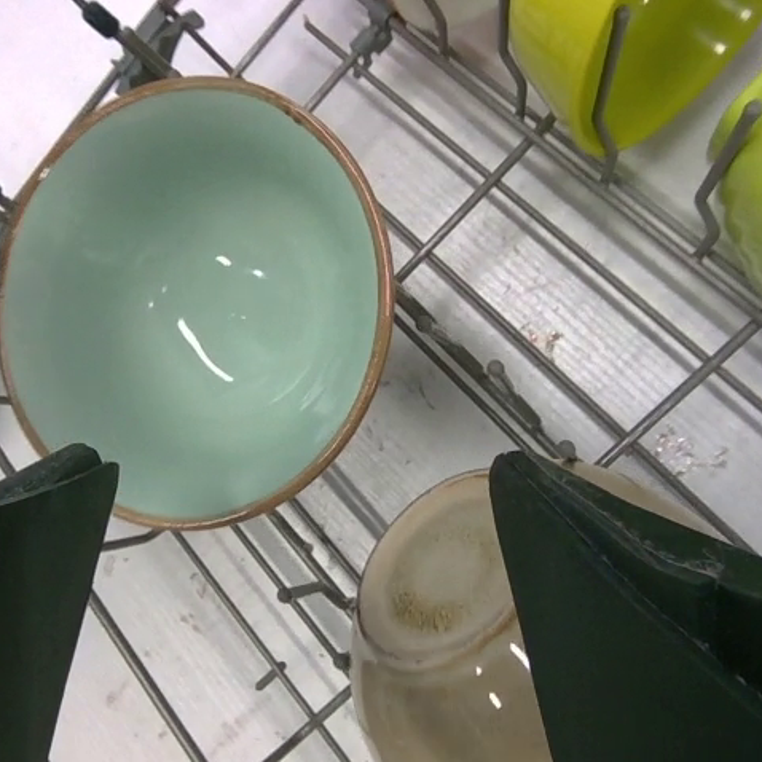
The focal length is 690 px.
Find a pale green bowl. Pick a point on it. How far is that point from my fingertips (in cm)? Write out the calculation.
Where the fingertips would meet: at (298, 463), depth ≈ 14.9 cm
Pale green bowl: at (196, 292), depth ≈ 21.8 cm
Ahead = object depth − fingertip depth = 21.8 − 14.9 = 6.9 cm
Right of the fingertips ≈ -3.3 cm
Down from the fingertips ≈ -4.5 cm
Straight-line distance = √(ahead² + right² + down²) = √(6.9² + (-3.3)² + (-4.5)²) = 8.9 cm
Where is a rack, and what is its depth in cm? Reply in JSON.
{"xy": [305, 563], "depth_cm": 33.2}
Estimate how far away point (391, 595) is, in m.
0.182
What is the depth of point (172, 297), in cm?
21.9
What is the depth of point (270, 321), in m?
0.209
